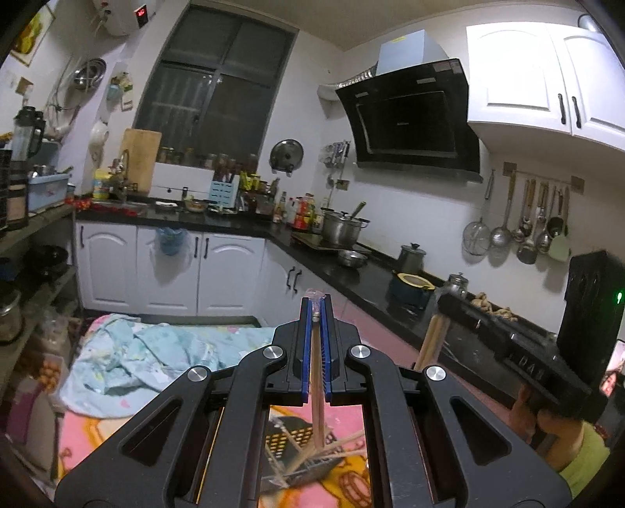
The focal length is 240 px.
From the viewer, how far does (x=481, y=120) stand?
2.087ft

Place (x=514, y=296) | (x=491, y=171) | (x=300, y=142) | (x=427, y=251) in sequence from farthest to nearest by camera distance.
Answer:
1. (x=300, y=142)
2. (x=427, y=251)
3. (x=491, y=171)
4. (x=514, y=296)

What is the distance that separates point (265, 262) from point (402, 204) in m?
0.924

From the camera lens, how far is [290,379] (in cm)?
6.8

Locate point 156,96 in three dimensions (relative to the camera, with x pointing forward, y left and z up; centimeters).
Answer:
(139.8, 130.1, 127.3)

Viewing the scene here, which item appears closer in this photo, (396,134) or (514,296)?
(514,296)

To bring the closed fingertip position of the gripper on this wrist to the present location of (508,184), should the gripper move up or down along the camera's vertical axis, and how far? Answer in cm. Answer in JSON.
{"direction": "up", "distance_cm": 32.8}

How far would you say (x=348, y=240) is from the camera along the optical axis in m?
1.332

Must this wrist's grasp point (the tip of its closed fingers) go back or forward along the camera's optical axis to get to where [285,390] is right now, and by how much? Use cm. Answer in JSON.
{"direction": "back", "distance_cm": 6.6}

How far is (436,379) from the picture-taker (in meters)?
0.060

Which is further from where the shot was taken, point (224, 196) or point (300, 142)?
point (300, 142)

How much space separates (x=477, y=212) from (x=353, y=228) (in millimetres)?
672

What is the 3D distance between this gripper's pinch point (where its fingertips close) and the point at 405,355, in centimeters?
63.3

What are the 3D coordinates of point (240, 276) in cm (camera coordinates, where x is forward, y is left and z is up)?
(150.7, 46.7, -17.6)

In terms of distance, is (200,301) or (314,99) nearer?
(200,301)

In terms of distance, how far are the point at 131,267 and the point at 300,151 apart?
1.585 meters

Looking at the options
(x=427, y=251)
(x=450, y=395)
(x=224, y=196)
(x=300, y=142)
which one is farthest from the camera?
(x=300, y=142)

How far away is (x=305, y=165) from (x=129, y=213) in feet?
4.940

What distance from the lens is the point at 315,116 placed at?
1987 mm

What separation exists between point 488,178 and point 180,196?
78.54 inches

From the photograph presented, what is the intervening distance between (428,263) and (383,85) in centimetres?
97.7

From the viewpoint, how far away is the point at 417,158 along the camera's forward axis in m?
1.137

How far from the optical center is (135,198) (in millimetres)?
1404

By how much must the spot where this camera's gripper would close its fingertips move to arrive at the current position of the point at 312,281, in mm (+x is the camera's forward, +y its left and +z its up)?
(939, 0, -113)

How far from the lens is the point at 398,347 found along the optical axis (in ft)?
2.128

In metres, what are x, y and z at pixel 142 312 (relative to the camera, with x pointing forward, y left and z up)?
(1.224, 1.087, -0.404)

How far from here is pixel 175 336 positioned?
0.517 m
